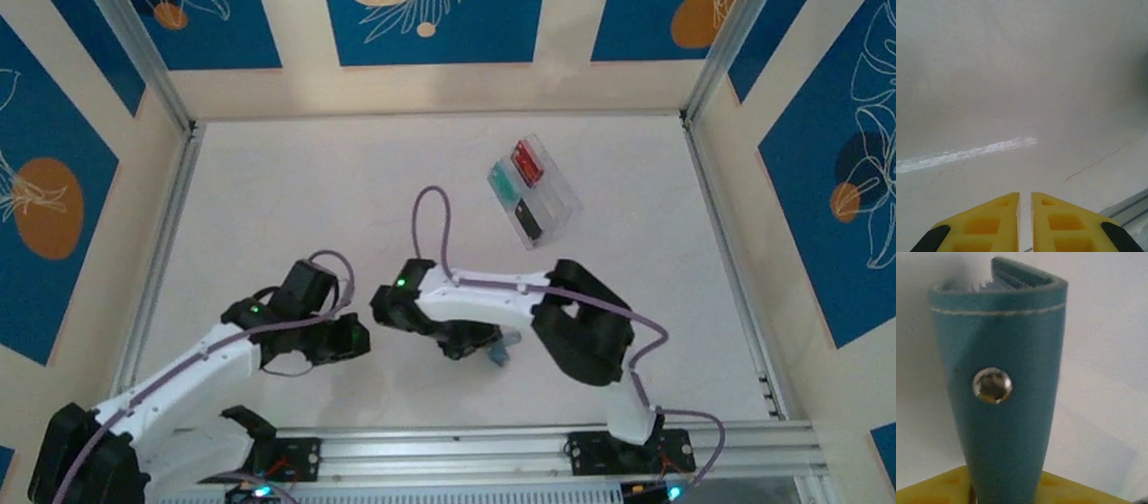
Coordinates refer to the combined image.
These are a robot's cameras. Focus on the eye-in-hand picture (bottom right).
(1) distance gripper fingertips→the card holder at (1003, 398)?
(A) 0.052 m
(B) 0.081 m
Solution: A
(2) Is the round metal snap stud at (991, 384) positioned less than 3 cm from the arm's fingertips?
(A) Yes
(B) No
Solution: B
